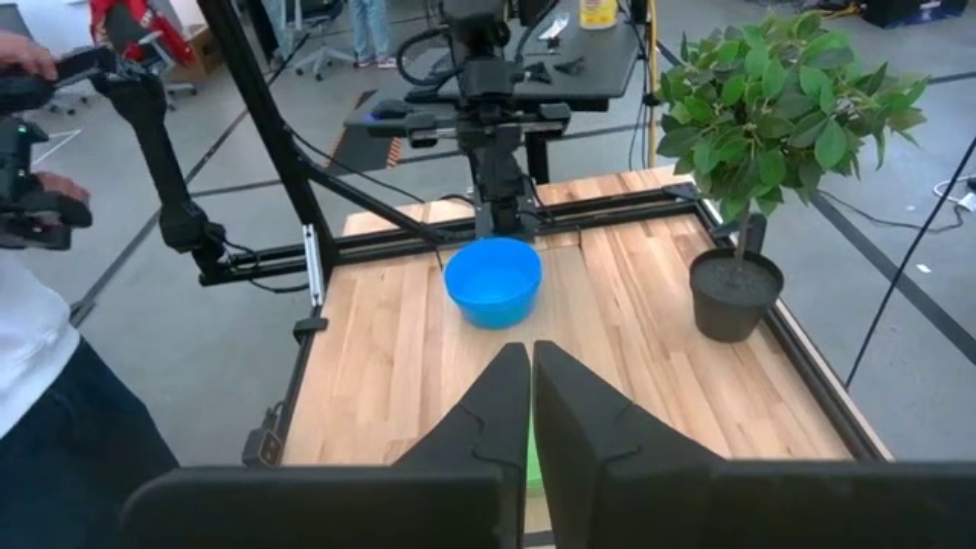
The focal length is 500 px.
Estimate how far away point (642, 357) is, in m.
0.723
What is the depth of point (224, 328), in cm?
215.6
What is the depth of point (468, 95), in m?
0.531
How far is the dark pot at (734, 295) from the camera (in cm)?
71.7
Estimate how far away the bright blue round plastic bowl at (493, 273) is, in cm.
61.8
